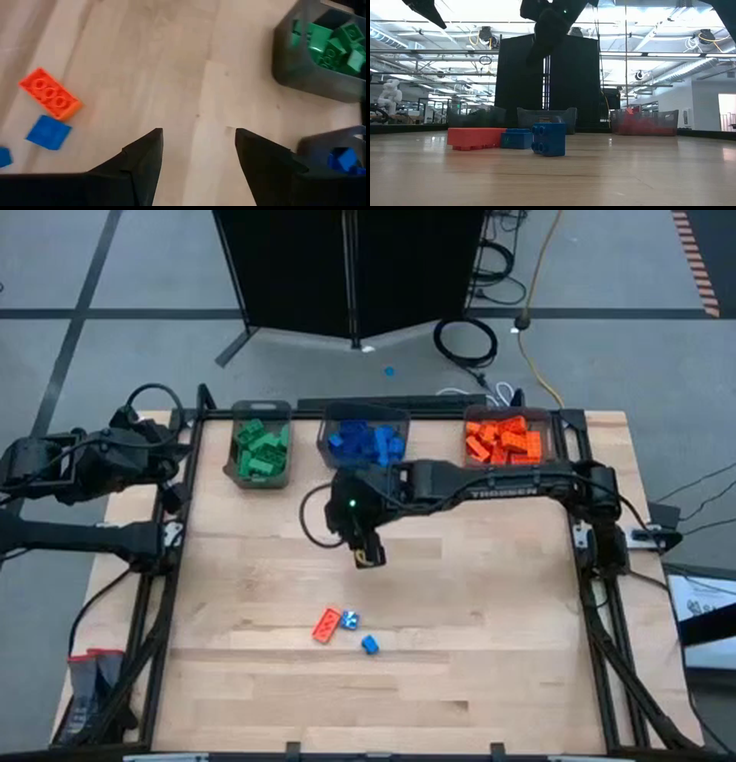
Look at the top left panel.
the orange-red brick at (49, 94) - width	32 millimeters
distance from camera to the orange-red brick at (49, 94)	225 millimeters
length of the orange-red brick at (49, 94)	68 millimeters
